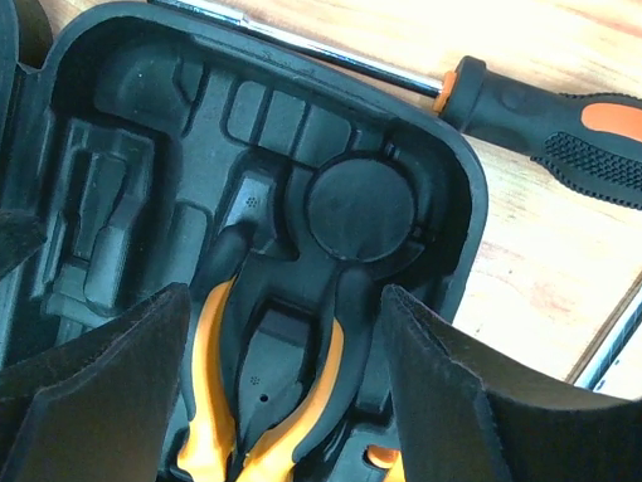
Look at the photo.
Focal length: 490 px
Query: Would the tool case located at (x=152, y=130) have to move left to line up with the gripper? Answer yes or no.
Result: no
Query: Which way across the photo must the orange-and-black screwdriver located at (x=619, y=149) be dragged so that it reaches the tool case located at (x=152, y=130)? Answer right or left.
Result: left
